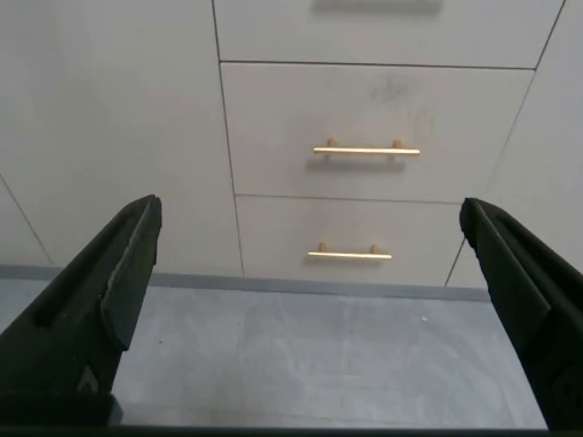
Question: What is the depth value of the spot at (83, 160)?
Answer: It's about 658 millimeters away.

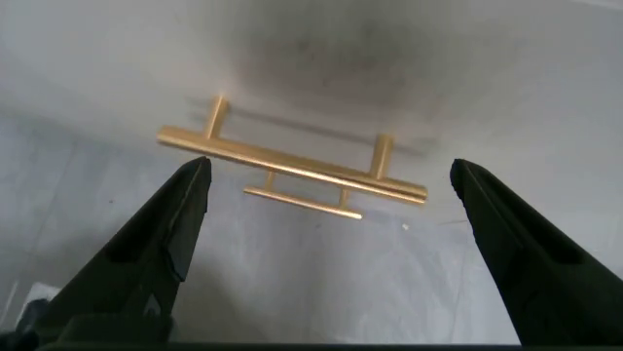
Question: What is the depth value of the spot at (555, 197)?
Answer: It's about 211 millimeters away.

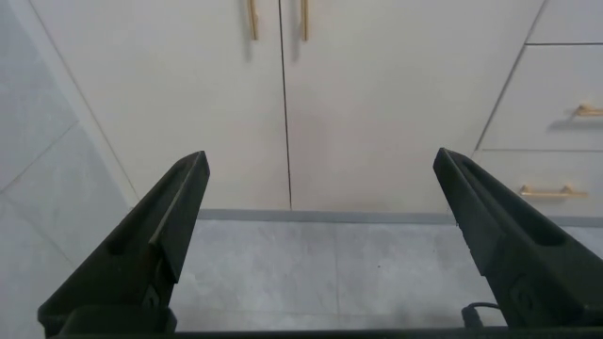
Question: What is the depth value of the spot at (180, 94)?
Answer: It's about 575 millimeters away.

